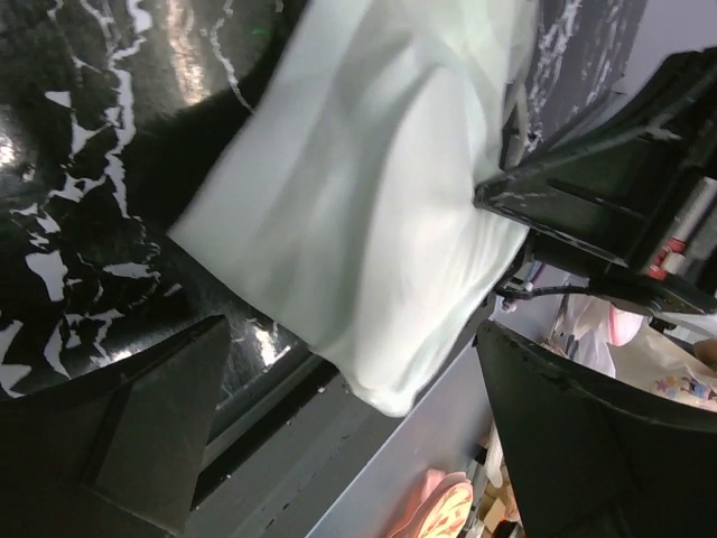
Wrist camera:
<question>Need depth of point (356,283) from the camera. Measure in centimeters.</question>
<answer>It's about 15.9 centimeters away.</answer>
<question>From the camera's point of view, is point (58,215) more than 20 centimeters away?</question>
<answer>no</answer>
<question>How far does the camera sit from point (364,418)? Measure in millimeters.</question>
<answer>Around 291 millimeters.</answer>
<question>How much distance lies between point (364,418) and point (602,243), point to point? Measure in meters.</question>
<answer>That's roughly 0.178 meters.</answer>
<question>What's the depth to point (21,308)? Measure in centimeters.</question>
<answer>10.6 centimeters or so.</answer>
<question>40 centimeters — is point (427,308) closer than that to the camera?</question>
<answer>yes</answer>
